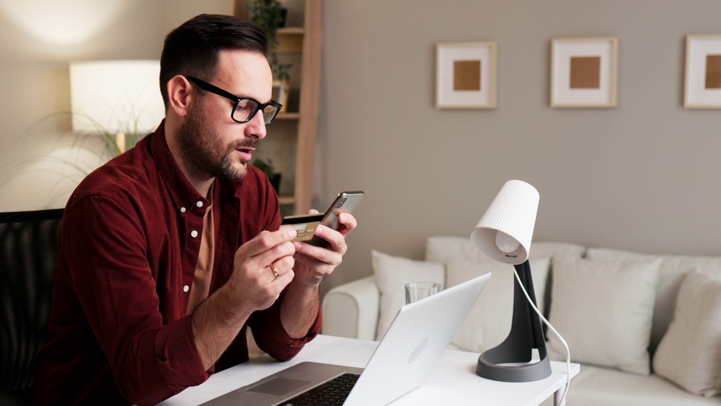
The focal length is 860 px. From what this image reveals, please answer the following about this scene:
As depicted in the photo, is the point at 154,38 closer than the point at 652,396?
No

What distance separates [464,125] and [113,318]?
266 centimetres

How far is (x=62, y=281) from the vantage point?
165 cm

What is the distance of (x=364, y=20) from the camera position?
4096 millimetres

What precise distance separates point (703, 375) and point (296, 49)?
2.42 meters

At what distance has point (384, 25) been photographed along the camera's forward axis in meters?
4.06

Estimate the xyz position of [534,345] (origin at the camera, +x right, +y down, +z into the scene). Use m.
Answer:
(0.34, 0.28, 1.70)

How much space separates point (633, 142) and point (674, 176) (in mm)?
211

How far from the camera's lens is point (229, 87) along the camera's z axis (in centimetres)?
168

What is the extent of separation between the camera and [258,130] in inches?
66.6

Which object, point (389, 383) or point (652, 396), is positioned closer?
point (389, 383)

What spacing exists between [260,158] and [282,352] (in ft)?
8.92

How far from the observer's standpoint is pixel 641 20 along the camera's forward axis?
139 inches

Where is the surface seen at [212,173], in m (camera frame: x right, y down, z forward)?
(-0.30, -0.06, 1.72)

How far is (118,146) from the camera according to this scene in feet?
12.4

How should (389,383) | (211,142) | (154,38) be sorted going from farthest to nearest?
(154,38), (211,142), (389,383)

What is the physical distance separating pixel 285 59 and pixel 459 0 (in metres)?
0.95

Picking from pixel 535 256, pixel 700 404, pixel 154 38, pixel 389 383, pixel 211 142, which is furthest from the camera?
pixel 154 38

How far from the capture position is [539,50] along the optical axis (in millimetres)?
3738

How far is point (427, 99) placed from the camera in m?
3.99

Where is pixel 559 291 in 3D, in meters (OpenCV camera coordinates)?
(0.77, 0.34, 3.35)

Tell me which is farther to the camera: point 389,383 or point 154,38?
point 154,38

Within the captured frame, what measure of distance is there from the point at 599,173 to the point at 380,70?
112 cm
